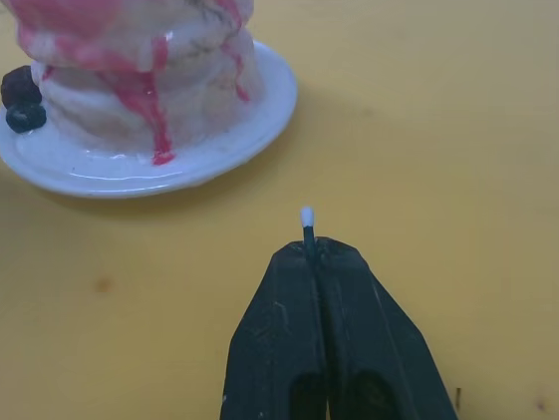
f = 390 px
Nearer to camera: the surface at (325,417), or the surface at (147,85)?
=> The surface at (325,417)
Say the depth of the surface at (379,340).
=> 2.5 inches
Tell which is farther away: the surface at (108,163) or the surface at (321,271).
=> The surface at (108,163)
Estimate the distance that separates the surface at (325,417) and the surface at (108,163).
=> 4.4 inches
